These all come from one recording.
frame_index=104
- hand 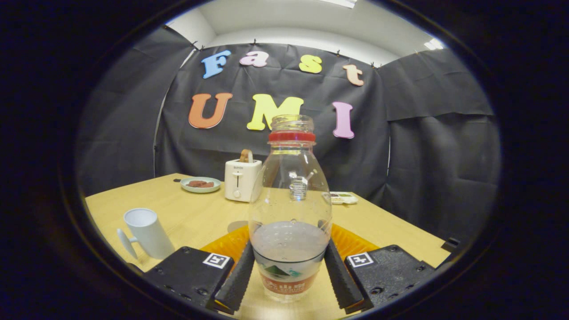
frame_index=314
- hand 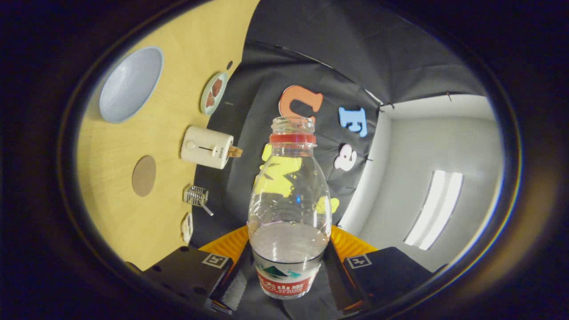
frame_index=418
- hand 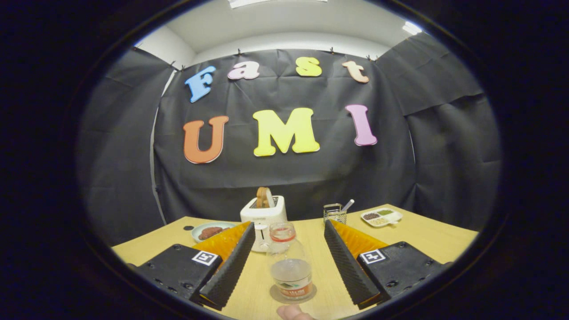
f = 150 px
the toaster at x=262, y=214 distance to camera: 15 inches.
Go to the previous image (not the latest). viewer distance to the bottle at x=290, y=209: 3 inches.
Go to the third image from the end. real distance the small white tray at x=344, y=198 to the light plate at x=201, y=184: 27 inches.
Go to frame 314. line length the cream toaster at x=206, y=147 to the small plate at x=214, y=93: 11 inches.
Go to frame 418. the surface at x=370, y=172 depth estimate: 29 inches.
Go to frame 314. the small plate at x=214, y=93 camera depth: 19 inches.
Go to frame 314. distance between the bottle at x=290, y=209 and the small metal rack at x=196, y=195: 24 inches.
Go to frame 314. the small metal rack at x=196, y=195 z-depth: 21 inches.
